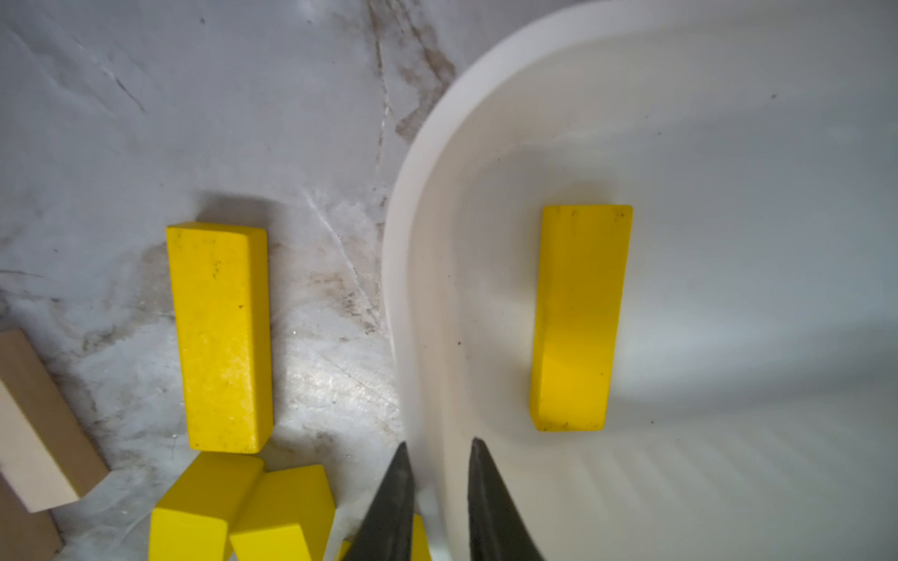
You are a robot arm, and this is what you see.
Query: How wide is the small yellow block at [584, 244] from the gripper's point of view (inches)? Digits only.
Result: 1.2
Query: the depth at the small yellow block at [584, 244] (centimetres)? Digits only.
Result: 11.6
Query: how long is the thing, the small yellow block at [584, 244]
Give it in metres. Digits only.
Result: 0.087
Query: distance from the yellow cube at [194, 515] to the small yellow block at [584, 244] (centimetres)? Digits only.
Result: 18.0
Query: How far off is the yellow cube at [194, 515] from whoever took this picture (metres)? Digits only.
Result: 0.124
